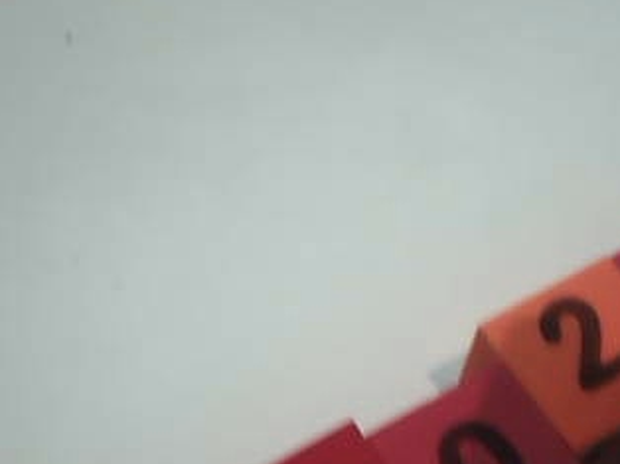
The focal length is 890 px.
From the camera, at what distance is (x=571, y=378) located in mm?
273

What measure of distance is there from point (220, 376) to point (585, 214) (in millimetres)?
160

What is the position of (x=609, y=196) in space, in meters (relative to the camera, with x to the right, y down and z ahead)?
(0.122, -0.014, 0.367)

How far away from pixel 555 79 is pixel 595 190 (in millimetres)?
59

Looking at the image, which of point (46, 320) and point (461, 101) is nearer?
point (46, 320)

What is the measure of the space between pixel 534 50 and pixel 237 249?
0.163 m

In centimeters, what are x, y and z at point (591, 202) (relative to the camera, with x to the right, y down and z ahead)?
(11.4, -1.2, 36.6)

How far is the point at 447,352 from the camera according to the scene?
33.3 cm

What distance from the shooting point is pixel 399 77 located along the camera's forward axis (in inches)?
15.86

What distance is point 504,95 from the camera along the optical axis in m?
0.396

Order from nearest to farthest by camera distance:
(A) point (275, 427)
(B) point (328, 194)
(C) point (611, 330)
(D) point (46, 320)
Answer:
(C) point (611, 330) < (A) point (275, 427) < (D) point (46, 320) < (B) point (328, 194)

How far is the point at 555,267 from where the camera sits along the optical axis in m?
0.350

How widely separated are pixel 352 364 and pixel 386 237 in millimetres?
57

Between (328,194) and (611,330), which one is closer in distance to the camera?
(611,330)

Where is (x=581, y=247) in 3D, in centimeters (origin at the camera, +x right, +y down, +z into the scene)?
(10.7, 0.6, 35.5)

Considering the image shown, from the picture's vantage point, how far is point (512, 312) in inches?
11.25

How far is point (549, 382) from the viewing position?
10.73 inches

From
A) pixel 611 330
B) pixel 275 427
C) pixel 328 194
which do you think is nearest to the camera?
pixel 611 330

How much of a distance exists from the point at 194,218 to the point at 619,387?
0.590 feet

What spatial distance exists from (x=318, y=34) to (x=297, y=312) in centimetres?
14.1

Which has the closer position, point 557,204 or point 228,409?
point 228,409

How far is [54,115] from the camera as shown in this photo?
0.397m

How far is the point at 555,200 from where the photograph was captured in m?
0.366
